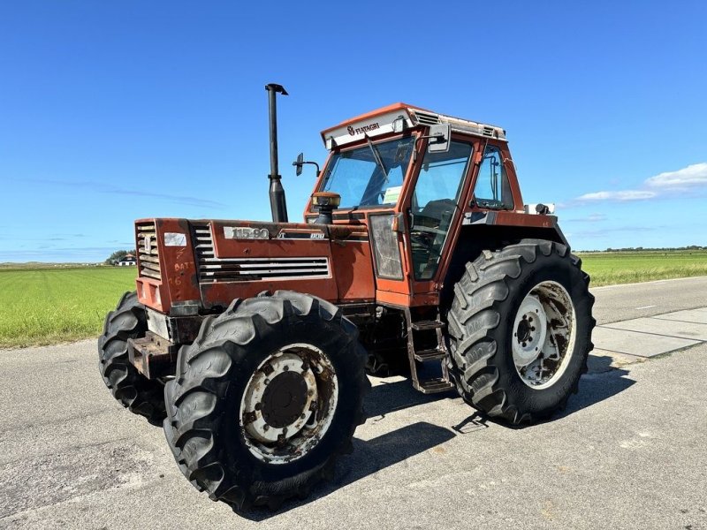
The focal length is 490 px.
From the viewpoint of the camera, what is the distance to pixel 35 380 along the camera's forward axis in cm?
552

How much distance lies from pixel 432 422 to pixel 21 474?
3.06 metres

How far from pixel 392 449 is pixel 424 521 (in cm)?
99

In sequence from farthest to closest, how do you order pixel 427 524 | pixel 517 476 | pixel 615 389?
1. pixel 615 389
2. pixel 517 476
3. pixel 427 524

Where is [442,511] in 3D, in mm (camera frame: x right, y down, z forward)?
(508, 1414, 2830)

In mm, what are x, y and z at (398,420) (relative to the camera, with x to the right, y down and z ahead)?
(388, 1357, 4301)

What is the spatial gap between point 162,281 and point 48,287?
33.6 metres

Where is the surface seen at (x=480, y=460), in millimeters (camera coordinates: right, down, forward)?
(899, 1388, 3506)

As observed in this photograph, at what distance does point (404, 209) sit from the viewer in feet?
13.6

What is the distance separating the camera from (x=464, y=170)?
4613 mm

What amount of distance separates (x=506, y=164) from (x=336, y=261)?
2120 mm

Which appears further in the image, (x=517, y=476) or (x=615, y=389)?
(x=615, y=389)

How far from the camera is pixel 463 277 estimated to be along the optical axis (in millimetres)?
4258

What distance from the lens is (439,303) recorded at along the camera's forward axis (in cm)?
454

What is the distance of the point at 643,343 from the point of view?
24.2 feet

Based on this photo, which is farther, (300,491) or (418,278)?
(418,278)

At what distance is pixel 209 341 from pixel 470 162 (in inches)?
117

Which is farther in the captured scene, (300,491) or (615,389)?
(615,389)

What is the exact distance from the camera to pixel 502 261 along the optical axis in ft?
13.7

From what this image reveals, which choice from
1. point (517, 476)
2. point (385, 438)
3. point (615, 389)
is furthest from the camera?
point (615, 389)

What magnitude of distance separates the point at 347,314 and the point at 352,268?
0.40m

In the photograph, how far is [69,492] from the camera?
310 cm

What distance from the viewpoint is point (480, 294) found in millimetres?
4043
